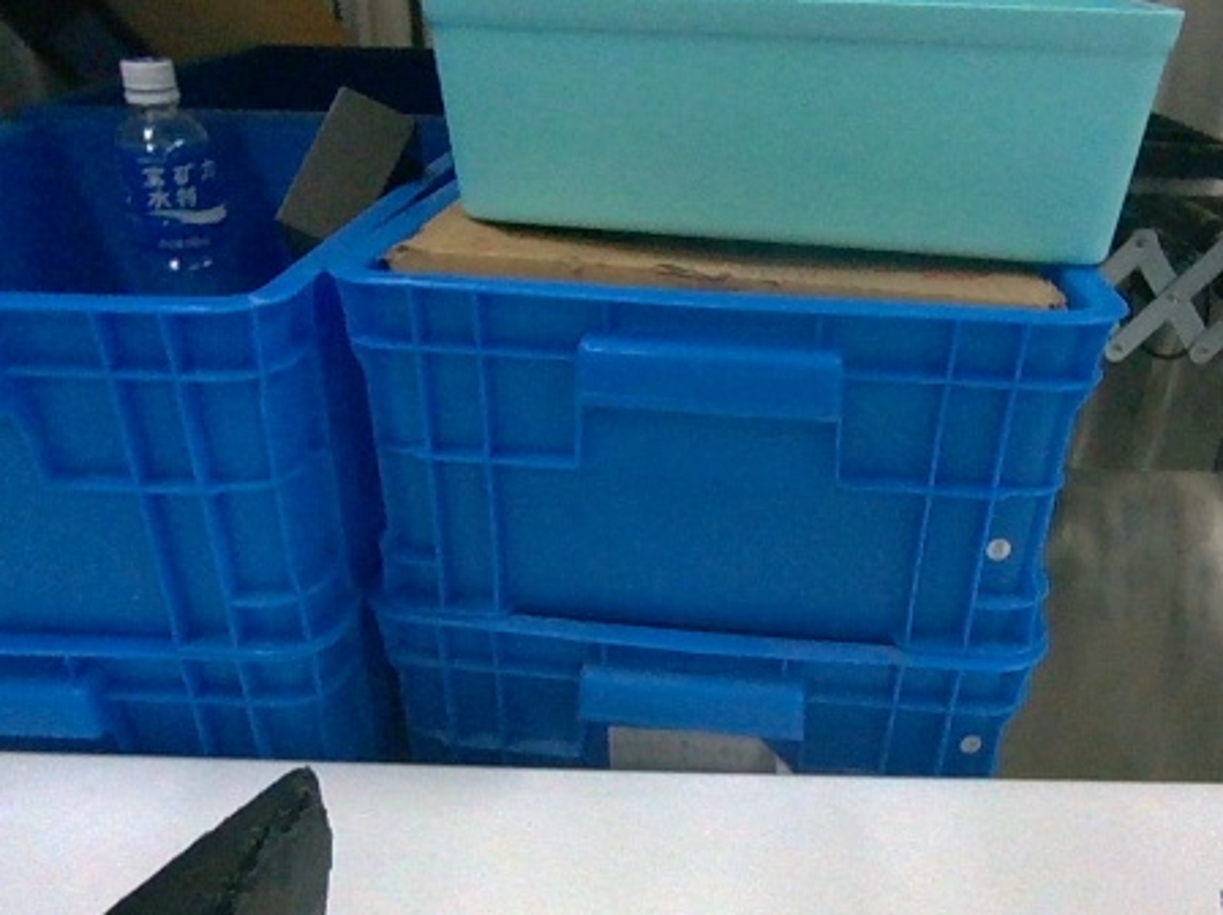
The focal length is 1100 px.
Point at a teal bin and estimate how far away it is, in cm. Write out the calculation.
Pixel: (799, 107)
Endpoints: (442, 95), (1141, 131)
Span in the image = sqrt((1141 - 442)**2 + (131 - 95)**2) = 700 px
Actual span ~ 30.0 cm
Distance from the camera = focal length * actual span / span in the image = 1100 * 30.0 / 700 = 47.1 cm
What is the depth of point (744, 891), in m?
0.44
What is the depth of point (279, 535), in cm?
45.6
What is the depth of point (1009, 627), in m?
0.50
